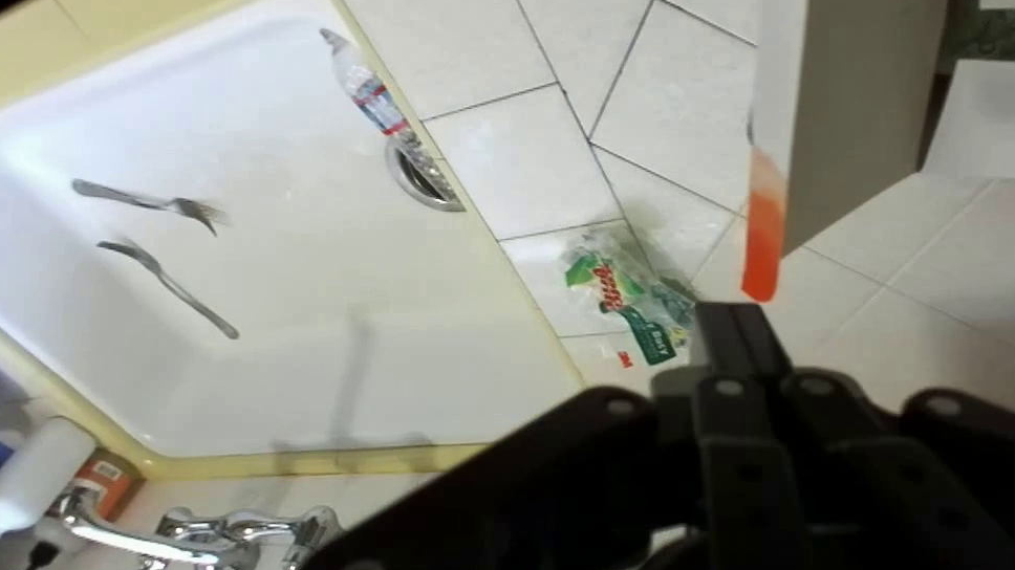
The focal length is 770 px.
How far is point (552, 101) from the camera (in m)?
0.481
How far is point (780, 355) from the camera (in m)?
0.142
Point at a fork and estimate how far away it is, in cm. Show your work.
Pixel: (193, 210)
Edge pixels: (75, 178), (225, 224)
Span in pixels = sqrt((225 - 75)^2 + (224 - 178)^2) = 157 px
Real span ≈ 19.7 cm
Distance = focal length * real span / span in pixels = 770 * 19.7 / 157 = 96.6 cm
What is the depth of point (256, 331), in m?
1.080
